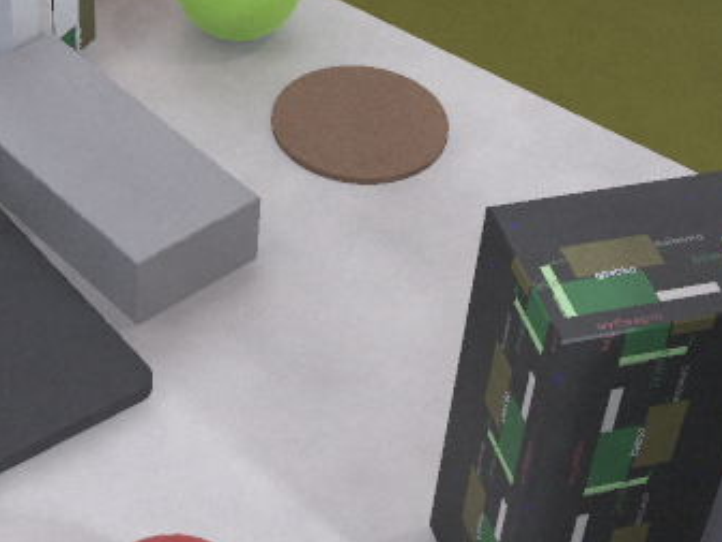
> What's the distance to point (463,528) from the camera position? Reply in plain English.
It's about 687 millimeters away.
> Where along the depth axis is point (188,89), counting from the camera? Reply in plain English.
Maybe 914 millimeters.
> Need depth of point (56,136) from the camera. Reply in plain English.
Point (56,136) sits about 821 millimeters away.
> dist point (106,9) to point (267,16)? Reply in plain English.
About 95 millimeters apart.
> How far is point (106,9) from where the picture was taken? Reply in plain English.
The camera is 956 millimeters from point (106,9).
> Depth-wise, which is further back, point (688,80) or point (301,233)? Reply in plain English.
Point (688,80), I'd say.
> Tell me how far into the scene point (267,16) sits, measured from the camera. Reply in plain English.
Estimated at 916 millimeters.
